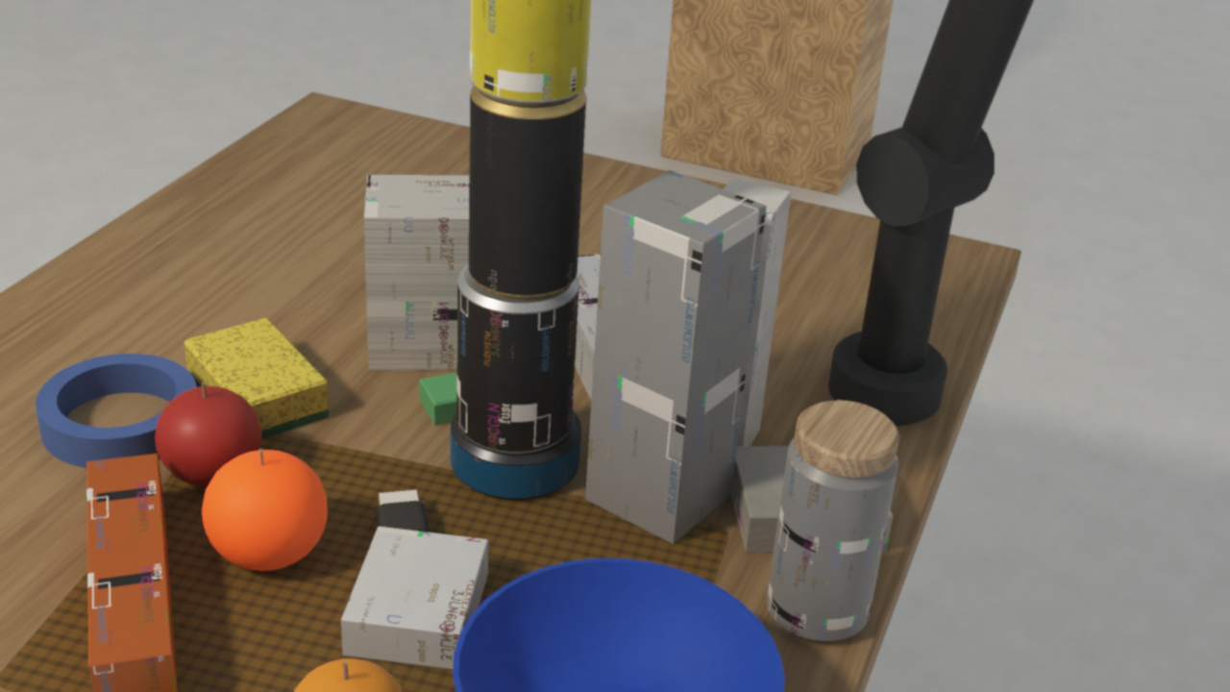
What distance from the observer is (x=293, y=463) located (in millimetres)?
896

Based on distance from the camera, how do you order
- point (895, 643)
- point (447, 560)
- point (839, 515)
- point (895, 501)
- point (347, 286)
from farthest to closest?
point (895, 643)
point (347, 286)
point (895, 501)
point (447, 560)
point (839, 515)

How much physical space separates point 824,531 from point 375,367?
15.55 inches

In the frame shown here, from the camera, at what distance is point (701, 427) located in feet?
3.031

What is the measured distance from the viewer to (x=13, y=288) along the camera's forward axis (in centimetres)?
116.6

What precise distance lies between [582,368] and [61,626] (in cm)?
39.8

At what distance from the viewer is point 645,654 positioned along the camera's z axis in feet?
2.789

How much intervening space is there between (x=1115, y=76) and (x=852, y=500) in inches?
111.23

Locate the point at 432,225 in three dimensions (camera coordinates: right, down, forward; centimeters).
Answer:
(-12.4, -8.2, 104.1)

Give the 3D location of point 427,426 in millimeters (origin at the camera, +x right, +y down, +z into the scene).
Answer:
(-128, 55, 1045)

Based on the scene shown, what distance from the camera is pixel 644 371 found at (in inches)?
35.70

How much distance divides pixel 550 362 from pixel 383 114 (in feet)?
2.053

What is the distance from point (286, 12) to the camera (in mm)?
3417

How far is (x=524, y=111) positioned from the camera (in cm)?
84.4

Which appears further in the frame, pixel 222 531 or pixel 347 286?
pixel 347 286

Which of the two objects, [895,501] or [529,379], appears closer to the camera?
[529,379]

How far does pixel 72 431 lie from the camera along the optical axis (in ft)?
3.201
